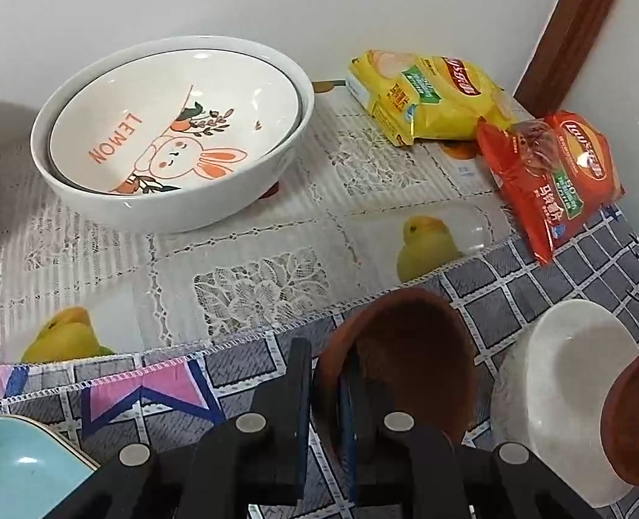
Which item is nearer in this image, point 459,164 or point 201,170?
point 201,170

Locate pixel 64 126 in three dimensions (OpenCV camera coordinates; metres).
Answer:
(-0.184, -0.096, 0.212)

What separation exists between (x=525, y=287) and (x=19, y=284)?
1.200 feet

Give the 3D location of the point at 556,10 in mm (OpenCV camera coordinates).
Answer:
(352, -370, 379)

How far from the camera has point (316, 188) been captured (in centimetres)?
28.0

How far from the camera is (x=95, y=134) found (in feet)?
0.793

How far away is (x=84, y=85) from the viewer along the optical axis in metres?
0.231

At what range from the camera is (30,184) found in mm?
241

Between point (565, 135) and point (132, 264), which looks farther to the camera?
point (565, 135)

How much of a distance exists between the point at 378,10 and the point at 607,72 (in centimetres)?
36.8

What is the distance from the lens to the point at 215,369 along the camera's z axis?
19.1cm

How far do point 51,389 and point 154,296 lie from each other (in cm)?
8.4

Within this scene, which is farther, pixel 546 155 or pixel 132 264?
pixel 546 155

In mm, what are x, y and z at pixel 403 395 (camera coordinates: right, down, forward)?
(33, 54, 138)

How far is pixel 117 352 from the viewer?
18.2cm

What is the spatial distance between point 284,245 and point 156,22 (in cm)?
23.1

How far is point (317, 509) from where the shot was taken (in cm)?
15.9

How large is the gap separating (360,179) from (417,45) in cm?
22.9

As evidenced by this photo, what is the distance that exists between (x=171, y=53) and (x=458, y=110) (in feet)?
0.854

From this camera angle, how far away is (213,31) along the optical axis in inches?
11.26

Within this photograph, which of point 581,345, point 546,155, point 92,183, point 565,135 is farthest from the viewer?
point 565,135

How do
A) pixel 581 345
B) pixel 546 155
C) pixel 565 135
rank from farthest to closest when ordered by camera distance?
1. pixel 565 135
2. pixel 546 155
3. pixel 581 345

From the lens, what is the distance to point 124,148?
25.7 cm
